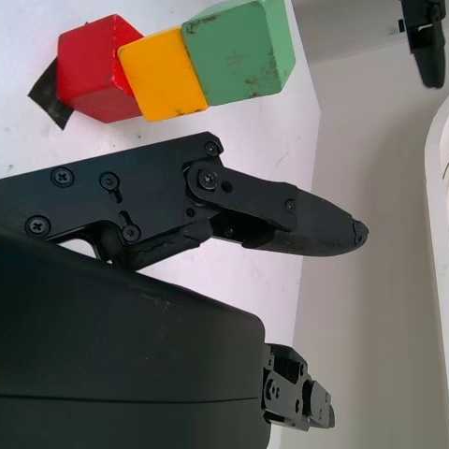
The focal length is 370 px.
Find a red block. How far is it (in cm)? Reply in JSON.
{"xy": [94, 86], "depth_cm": 22.6}
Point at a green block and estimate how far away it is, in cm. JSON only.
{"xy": [239, 42], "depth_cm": 19.8}
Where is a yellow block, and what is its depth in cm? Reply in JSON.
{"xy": [158, 69], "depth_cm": 22.0}
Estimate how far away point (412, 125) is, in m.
0.91
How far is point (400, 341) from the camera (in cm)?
64.1
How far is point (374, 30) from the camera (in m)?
1.23
